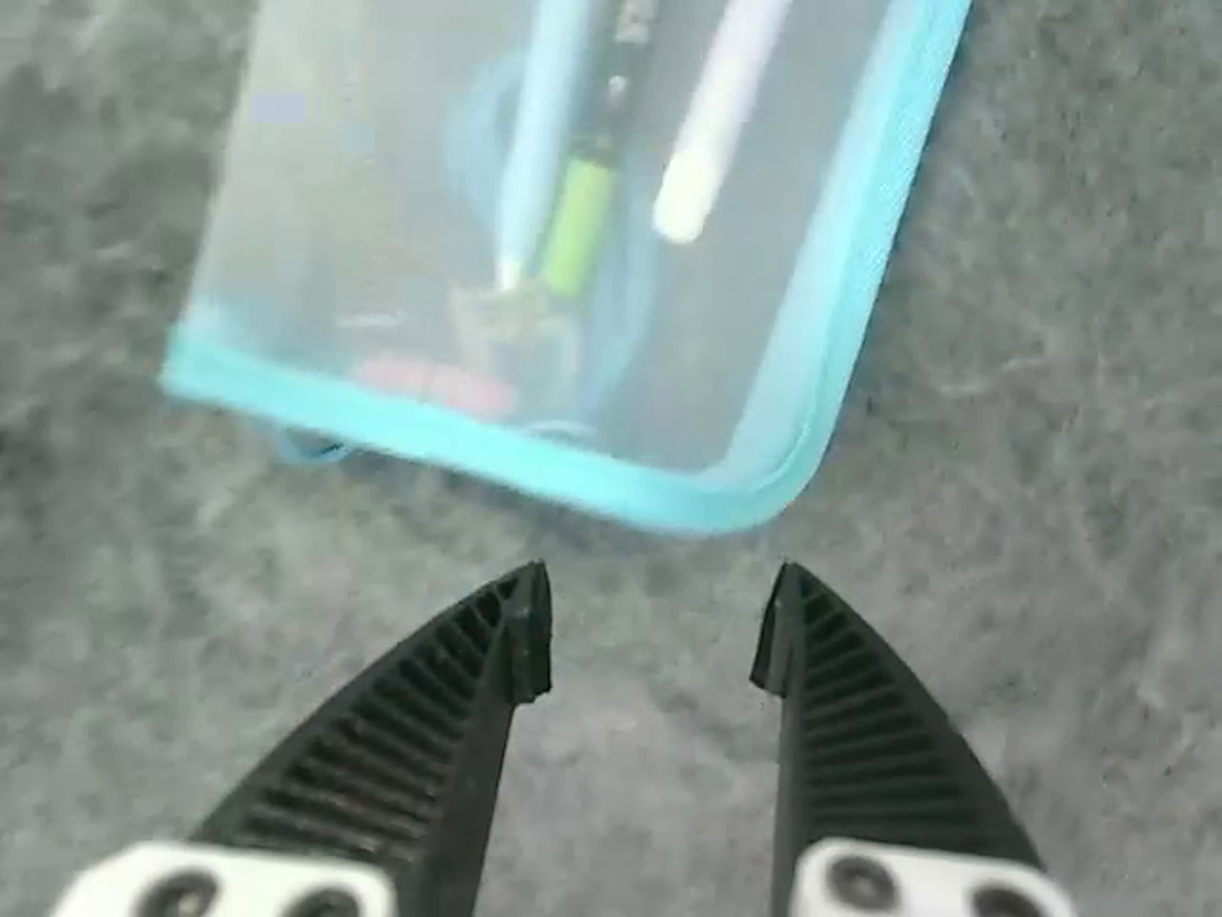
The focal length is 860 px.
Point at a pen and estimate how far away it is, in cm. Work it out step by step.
Position in the image: (722, 100)
Opposite edges: (689, 105), (743, 125)
Size in the image = sqrt((743 - 689)**2 + (125 - 105)**2) = 58 px
Physical size ~ 1.2 cm
Distance from the camera = focal length * physical size / size in the image = 860 * 1.2 / 58 = 17.8 cm
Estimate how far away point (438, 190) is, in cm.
18.8
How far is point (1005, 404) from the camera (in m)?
0.206
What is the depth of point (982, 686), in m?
0.220
